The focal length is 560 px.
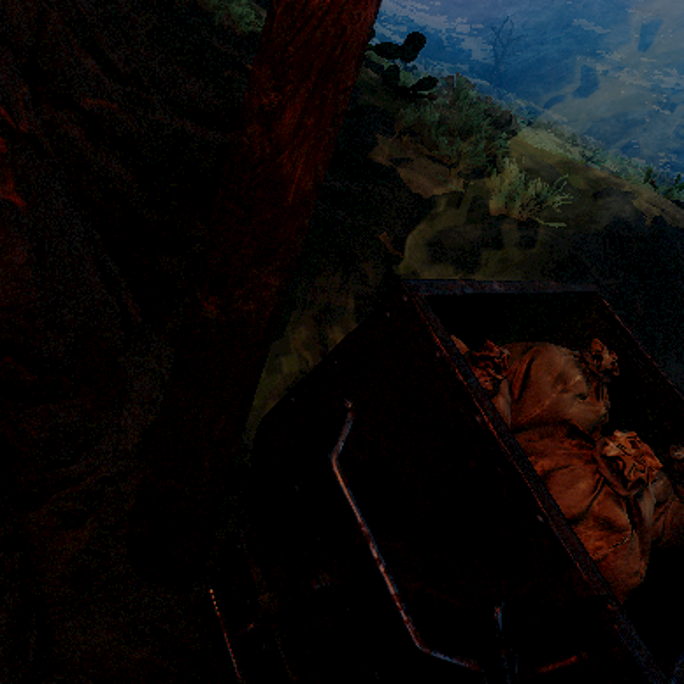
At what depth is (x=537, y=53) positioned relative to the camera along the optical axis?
54.1 meters

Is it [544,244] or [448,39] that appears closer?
[544,244]

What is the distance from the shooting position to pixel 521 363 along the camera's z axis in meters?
2.00

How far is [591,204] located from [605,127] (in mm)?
46508

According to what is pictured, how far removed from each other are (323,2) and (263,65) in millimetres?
208

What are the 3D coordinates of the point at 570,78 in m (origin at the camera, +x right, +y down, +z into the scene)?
(21.55, -24.69, 48.84)

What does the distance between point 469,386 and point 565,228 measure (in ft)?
9.58

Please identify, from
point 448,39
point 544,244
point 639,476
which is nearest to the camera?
point 639,476

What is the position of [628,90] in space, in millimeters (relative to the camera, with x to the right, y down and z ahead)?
(25160, -21949, 45558)

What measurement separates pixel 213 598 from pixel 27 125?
1.65 meters

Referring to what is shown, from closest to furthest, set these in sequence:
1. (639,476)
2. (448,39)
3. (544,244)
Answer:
(639,476)
(544,244)
(448,39)

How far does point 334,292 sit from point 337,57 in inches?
59.8

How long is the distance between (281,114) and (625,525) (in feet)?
4.35

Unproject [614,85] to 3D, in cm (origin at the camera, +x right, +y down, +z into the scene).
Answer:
(2431, -2276, 4625)

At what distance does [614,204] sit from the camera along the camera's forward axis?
4279 mm

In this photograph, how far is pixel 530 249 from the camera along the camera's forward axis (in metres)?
3.54

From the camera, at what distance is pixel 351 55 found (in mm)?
1285

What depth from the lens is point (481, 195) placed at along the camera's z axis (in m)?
3.69

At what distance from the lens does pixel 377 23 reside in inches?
2187

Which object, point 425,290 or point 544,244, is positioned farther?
point 544,244

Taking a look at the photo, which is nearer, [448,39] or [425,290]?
[425,290]

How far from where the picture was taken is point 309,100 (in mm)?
1342

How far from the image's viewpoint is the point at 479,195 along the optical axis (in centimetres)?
368
